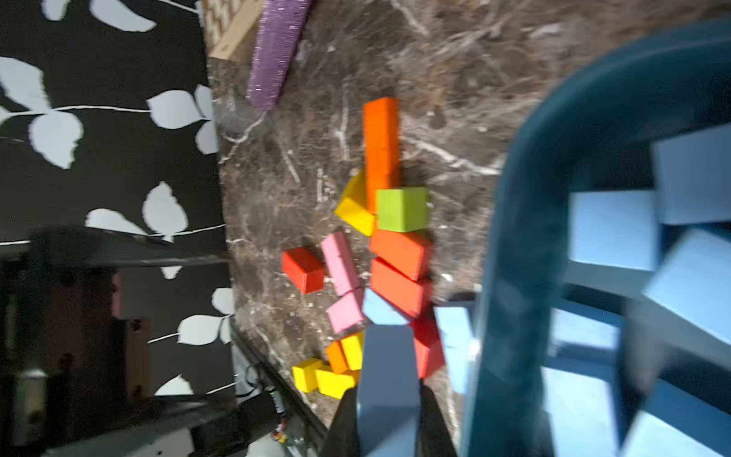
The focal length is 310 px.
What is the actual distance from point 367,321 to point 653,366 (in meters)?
0.231

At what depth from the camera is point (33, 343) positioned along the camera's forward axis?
5.99 inches

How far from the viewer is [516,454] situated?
188mm

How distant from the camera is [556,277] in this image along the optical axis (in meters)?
0.167

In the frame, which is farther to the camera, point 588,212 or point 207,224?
point 207,224

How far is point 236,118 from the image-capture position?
561 millimetres

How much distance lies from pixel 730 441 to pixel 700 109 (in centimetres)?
12.2

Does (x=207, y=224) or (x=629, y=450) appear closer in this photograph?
(x=629, y=450)

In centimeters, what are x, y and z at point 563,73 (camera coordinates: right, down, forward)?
(10.7, -7.8, 15.7)

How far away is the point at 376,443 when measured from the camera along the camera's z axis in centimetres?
7.6

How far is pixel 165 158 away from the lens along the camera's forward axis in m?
0.666

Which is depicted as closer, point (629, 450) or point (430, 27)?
point (629, 450)

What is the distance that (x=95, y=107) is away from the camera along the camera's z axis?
59.6 cm

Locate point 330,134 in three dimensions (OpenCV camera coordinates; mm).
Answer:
(-37, -96, 337)

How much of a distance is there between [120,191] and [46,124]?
0.461 feet

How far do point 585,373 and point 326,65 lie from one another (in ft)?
1.070

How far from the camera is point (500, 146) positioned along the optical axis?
0.189 metres
